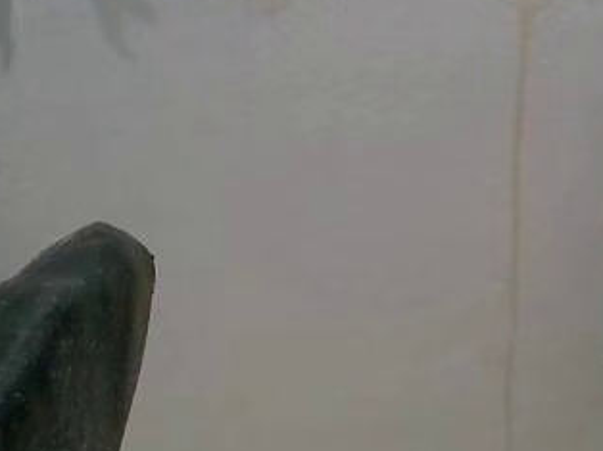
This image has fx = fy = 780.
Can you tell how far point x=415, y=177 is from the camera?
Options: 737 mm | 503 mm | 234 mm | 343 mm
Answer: 737 mm
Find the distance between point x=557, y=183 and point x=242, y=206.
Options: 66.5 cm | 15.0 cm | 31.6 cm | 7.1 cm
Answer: 31.6 cm
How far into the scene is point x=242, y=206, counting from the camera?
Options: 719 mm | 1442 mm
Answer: 719 mm
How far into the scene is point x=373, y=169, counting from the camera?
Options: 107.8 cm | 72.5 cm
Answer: 72.5 cm
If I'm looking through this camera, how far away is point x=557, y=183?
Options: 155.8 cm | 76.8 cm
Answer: 76.8 cm
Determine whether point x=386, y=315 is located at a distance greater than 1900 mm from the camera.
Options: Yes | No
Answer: No
